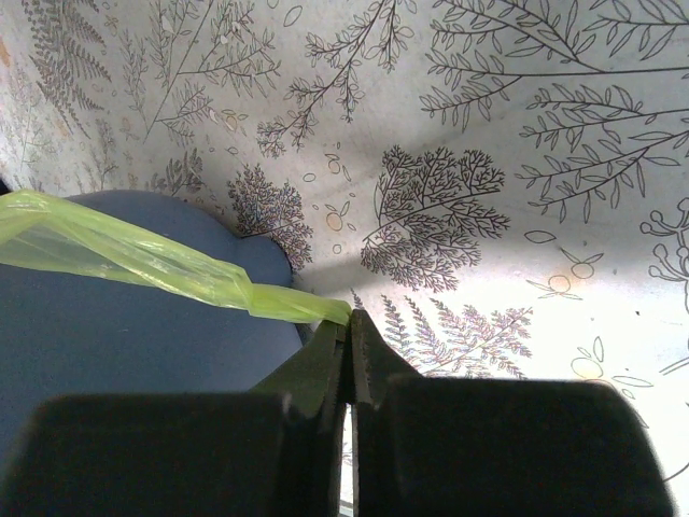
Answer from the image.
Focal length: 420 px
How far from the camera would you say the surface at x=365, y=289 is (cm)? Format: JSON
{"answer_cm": 19.8}
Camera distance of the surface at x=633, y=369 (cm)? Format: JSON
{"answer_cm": 13.6}
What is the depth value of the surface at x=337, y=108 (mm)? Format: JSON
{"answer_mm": 164}
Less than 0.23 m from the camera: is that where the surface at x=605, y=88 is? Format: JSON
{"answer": true}
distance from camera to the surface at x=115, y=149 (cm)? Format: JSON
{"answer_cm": 29.3}
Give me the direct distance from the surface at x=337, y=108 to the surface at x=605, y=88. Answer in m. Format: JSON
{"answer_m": 0.092}
